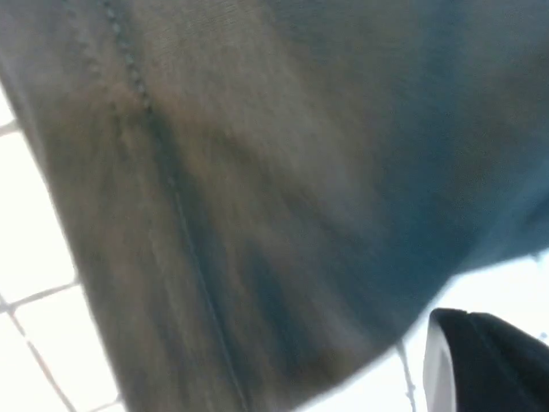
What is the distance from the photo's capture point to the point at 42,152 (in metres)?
0.11

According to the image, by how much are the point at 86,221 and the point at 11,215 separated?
1.6cm

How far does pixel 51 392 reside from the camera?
141 mm

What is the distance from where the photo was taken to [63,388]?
0.14 metres

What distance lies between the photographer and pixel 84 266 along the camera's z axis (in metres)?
0.13

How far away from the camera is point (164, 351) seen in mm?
138

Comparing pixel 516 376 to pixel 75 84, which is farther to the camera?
pixel 75 84

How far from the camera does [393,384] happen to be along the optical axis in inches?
6.37

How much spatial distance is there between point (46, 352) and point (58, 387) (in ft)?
0.04

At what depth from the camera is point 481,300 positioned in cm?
15.9

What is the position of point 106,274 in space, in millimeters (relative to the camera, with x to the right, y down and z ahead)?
(-42, 17, 128)

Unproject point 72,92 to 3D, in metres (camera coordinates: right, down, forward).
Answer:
(-0.043, -0.024, 0.111)

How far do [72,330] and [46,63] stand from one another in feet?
0.22

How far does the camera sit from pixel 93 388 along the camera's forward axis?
0.470ft

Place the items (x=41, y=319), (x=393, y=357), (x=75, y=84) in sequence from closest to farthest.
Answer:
(x=75, y=84) < (x=41, y=319) < (x=393, y=357)

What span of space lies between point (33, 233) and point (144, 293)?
0.099 ft

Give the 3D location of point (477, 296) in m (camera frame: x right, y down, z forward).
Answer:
(0.062, 0.028, 0.158)

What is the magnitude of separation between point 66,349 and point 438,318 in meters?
0.09

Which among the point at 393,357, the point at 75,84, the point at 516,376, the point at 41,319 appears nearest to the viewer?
the point at 516,376

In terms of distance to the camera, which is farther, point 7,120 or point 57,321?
point 57,321

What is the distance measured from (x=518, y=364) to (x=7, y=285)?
0.11 m

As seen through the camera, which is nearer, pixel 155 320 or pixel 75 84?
pixel 75 84

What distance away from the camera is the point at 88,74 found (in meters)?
0.11
